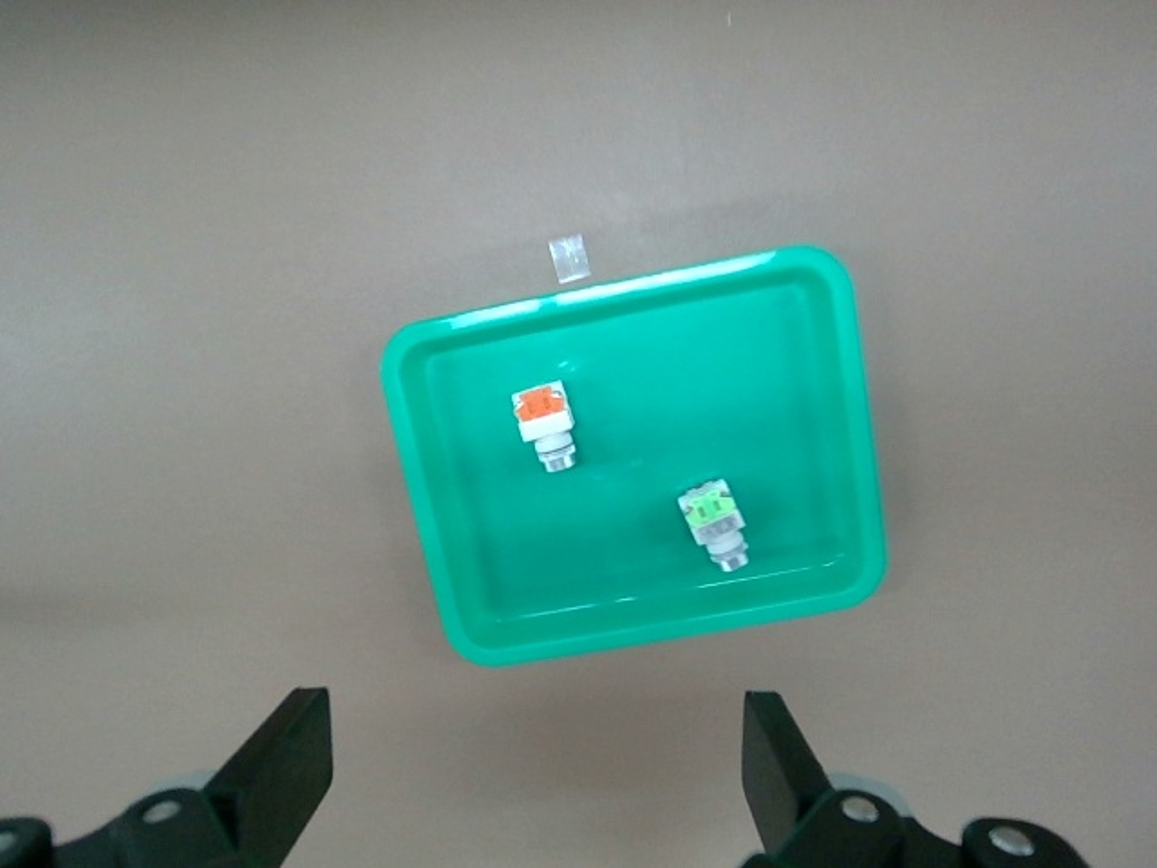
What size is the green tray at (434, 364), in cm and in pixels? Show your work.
True size ~ 33.0 cm
Opposite edges: (412, 508), (870, 417)
Apparent size = sqrt((870 - 412)**2 + (508 - 417)**2) = 467 px
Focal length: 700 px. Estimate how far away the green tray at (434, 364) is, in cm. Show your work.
Depth = focal length * true size / apparent size = 700 * 33.0 / 467 = 49.5 cm
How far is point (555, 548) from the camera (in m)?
0.542
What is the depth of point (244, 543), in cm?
55.2
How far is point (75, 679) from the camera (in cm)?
58.1
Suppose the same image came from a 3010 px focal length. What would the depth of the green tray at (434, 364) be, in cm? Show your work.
Depth = focal length * true size / apparent size = 3010 * 33.0 / 467 = 212.7 cm
